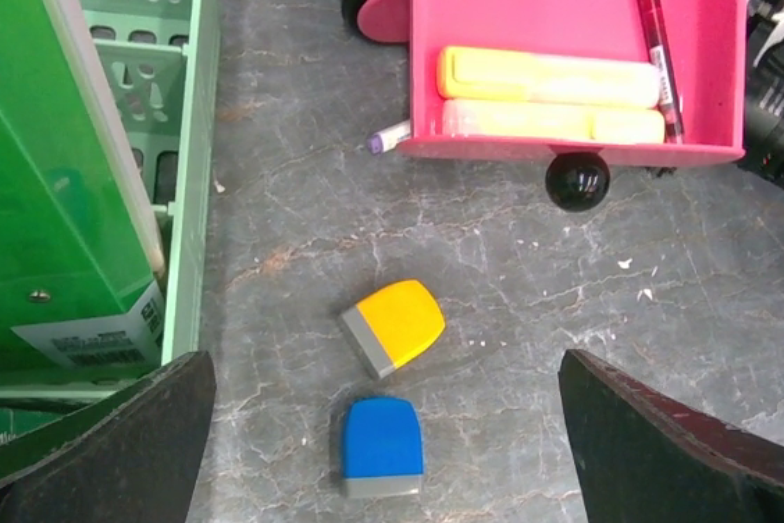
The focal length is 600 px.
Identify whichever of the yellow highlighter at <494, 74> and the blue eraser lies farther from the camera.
Of the pair the yellow highlighter at <494, 74> and the blue eraser, the one farther out is the blue eraser.
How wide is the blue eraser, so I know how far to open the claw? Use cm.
The blue eraser is approximately 4.2 cm in width.
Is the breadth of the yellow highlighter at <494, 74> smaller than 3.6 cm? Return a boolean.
true
